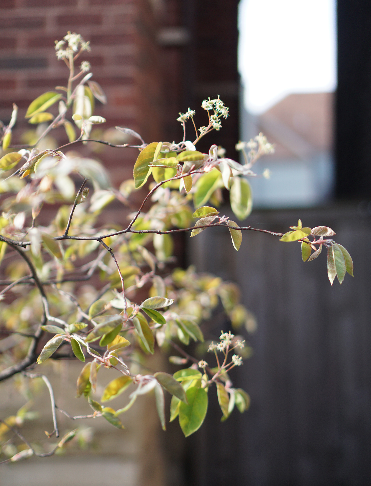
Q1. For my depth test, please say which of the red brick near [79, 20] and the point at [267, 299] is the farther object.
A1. point at [267, 299]

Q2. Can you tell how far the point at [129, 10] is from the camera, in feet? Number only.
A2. 7.5

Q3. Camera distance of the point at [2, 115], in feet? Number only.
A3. 7.5

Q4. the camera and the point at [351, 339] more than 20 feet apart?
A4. no

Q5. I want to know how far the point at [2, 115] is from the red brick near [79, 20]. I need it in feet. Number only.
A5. 1.8

